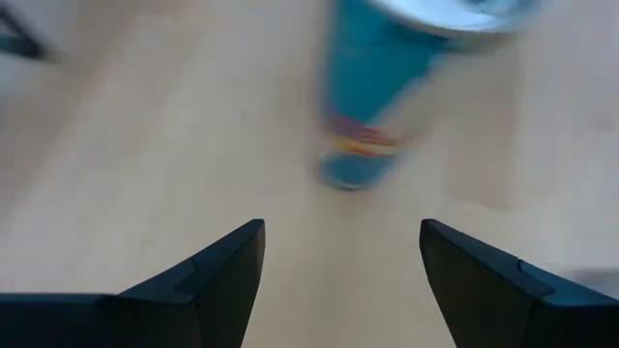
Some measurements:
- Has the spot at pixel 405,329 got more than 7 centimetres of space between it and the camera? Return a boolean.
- true
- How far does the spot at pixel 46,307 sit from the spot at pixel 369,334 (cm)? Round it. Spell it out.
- sixteen centimetres
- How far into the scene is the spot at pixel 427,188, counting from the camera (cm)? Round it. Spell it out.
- nineteen centimetres
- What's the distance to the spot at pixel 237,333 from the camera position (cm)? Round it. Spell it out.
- eight centimetres
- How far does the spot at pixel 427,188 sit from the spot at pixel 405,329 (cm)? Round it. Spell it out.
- eight centimetres
